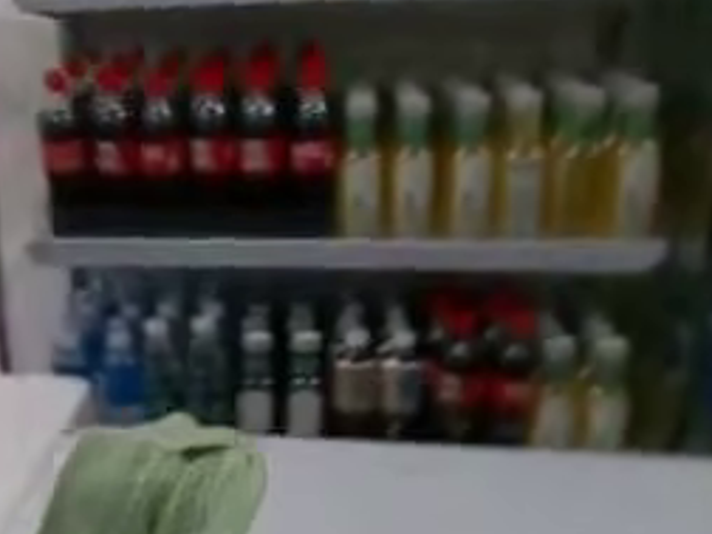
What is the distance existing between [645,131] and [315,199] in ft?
1.451

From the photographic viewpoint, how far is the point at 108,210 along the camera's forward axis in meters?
1.375

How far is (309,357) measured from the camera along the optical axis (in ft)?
4.682

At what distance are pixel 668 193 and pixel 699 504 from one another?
0.901 meters

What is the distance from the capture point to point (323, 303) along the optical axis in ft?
5.190

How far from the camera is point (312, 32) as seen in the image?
1605mm

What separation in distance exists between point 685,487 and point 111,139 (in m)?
0.998

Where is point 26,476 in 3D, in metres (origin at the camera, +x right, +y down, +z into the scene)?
(-0.192, 0.121, 0.515)

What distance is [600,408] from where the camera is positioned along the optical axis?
1.448 meters

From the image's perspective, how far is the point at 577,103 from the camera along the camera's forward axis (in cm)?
138.7

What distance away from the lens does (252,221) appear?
138.1cm

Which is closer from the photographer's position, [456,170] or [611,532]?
[611,532]

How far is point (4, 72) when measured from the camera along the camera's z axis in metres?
1.299

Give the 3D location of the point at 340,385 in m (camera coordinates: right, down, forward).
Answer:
(-0.026, 0.179, 1.428)

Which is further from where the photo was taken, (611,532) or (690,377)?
(690,377)

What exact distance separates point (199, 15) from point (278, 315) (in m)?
0.517

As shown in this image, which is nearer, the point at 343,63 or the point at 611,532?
the point at 611,532

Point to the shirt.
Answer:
(145, 504)
